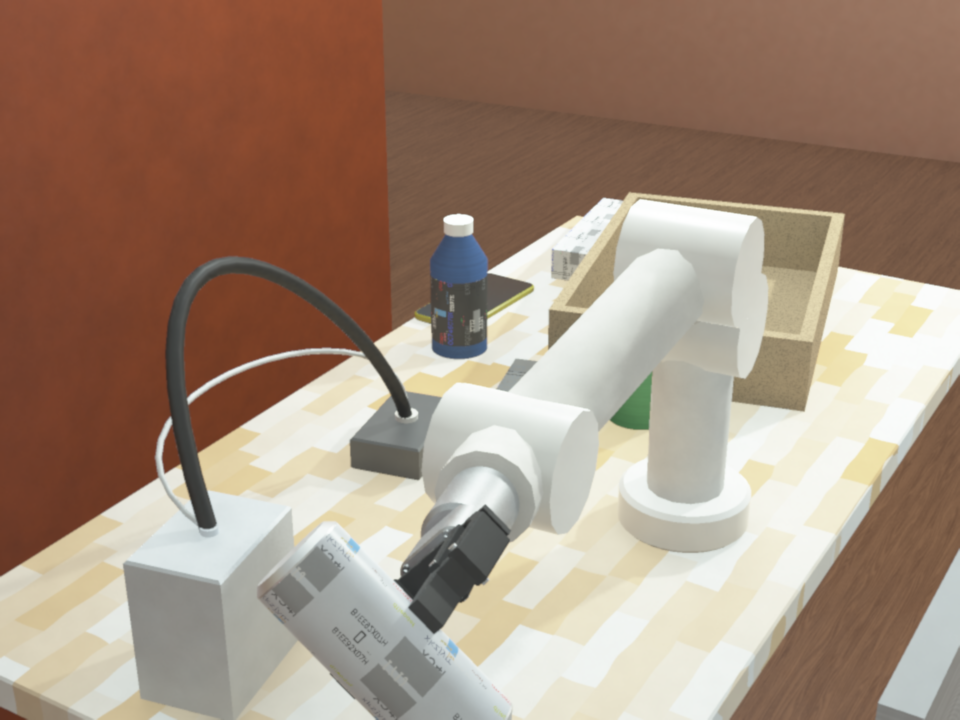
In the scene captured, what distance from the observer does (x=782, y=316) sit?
1.563 m

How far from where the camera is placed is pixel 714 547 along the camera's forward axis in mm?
1136

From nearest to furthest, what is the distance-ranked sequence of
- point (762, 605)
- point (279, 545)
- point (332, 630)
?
1. point (332, 630)
2. point (279, 545)
3. point (762, 605)

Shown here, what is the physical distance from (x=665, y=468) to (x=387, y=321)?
1035 mm

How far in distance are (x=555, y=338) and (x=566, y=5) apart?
390.3 centimetres

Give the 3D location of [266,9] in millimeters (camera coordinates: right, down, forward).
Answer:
(-262, -431, 1717)

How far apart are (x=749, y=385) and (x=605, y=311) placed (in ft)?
1.421

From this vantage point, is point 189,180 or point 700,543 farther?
point 189,180

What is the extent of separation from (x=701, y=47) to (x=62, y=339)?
3771 mm

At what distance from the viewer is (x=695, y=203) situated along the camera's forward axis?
1.694m

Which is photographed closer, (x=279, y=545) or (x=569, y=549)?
(x=279, y=545)

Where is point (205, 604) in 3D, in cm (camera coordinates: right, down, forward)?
(-17.9, 16.0, 91.3)

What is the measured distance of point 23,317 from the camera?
4.885 feet

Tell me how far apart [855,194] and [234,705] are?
12.430 ft

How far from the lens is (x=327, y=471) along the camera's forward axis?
4.130 ft

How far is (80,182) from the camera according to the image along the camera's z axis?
4.974 ft

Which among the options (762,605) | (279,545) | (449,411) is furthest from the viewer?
(762,605)

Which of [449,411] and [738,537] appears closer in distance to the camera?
[449,411]

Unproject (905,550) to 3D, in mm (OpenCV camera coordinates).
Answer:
(785, 351, 2578)

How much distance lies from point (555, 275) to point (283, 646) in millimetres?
765

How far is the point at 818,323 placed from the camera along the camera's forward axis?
139.4cm

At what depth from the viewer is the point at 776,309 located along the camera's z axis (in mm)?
1581

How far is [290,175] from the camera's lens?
6.012 feet
